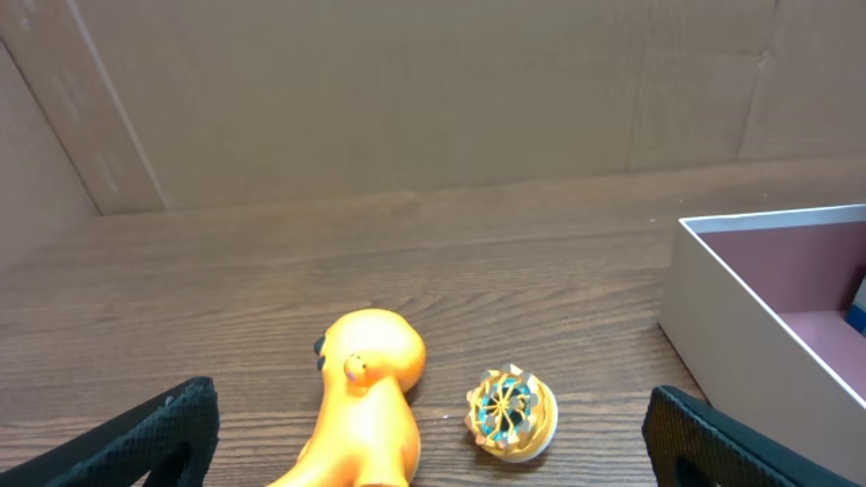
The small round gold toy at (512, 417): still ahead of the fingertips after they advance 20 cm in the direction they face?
No.
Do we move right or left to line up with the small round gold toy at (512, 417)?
Right.
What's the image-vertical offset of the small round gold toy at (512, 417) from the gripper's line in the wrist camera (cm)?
Down 12.3 cm.
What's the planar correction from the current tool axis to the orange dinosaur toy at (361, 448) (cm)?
Left 3.3 cm, then down 10.2 cm.
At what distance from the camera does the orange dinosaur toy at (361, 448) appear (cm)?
20.3 cm.
